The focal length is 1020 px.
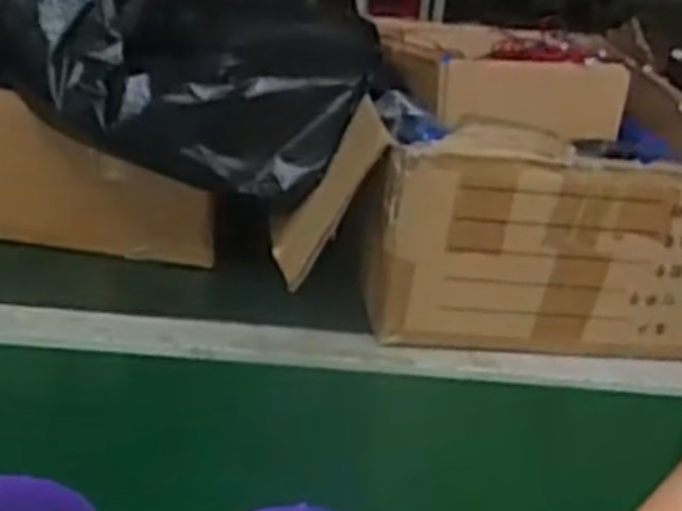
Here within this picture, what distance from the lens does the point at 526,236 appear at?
77.9 centimetres

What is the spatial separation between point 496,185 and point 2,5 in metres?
0.386

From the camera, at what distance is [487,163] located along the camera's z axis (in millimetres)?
750

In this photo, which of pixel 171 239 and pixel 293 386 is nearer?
pixel 293 386

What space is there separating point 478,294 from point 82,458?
1.140ft

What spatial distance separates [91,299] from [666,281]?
48.7 centimetres

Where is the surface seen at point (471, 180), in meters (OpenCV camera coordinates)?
(0.096, -0.055, 0.754)

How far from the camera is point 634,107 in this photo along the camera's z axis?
949mm

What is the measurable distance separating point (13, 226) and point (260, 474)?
1.013 ft

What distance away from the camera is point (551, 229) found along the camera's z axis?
0.780 meters

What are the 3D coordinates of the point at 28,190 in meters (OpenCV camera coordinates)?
(-0.266, -0.055, 0.873)

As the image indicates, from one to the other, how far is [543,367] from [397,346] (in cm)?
12.6

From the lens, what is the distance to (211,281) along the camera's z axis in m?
0.888

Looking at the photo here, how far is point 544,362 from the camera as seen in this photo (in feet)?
2.706

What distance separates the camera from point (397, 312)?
79.3 centimetres

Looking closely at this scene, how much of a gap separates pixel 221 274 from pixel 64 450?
19.8 centimetres

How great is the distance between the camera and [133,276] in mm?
891

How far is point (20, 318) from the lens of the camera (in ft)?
2.612

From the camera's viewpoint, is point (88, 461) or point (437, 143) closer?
point (437, 143)

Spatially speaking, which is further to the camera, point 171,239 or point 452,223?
point 171,239

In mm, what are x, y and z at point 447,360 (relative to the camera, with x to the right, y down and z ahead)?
(85, 84, 808)
